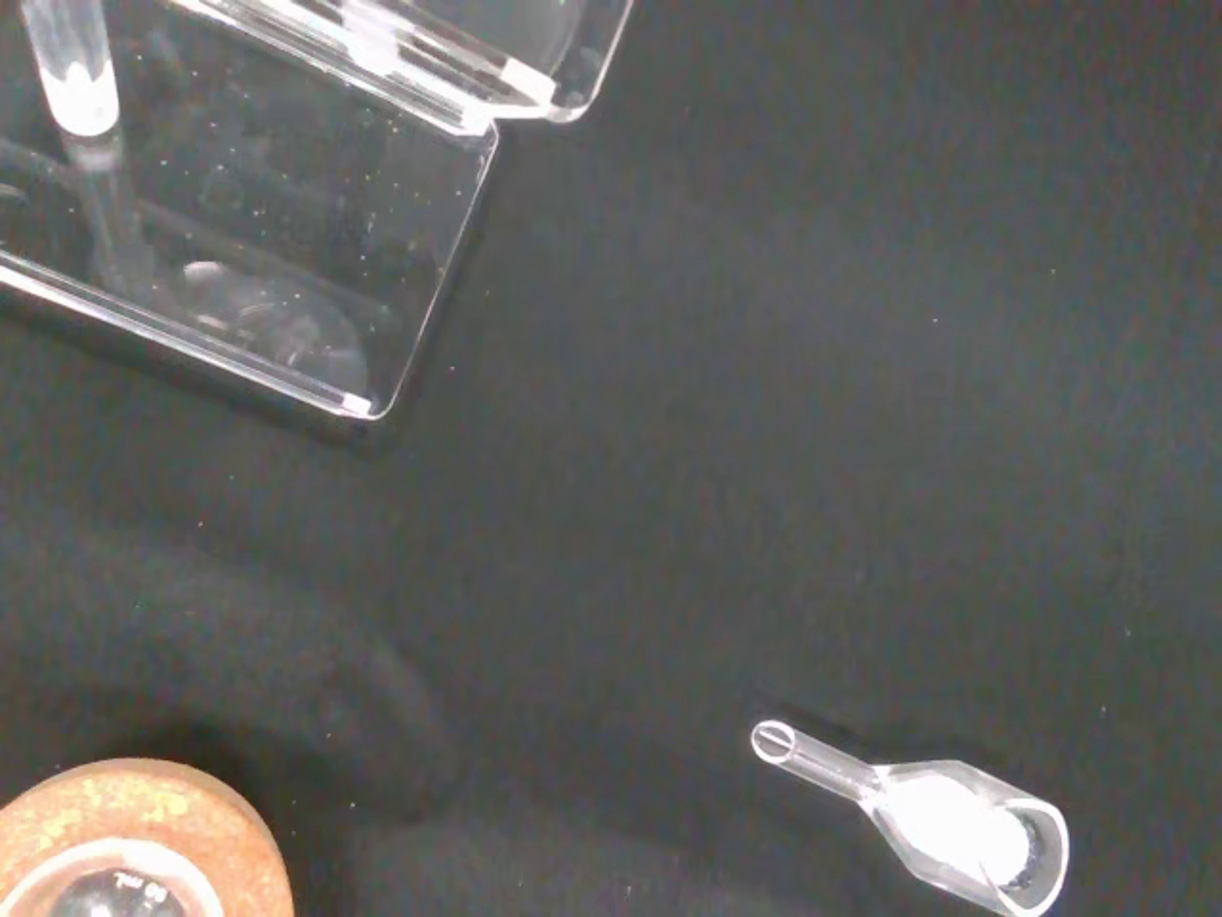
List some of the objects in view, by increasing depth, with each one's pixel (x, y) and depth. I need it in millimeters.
- brown tape roll: [104, 812], 261 mm
- clear plastic box: [279, 195], 317 mm
- clear plastic scoop: [965, 831], 341 mm
- clear plastic tube: [808, 757], 342 mm

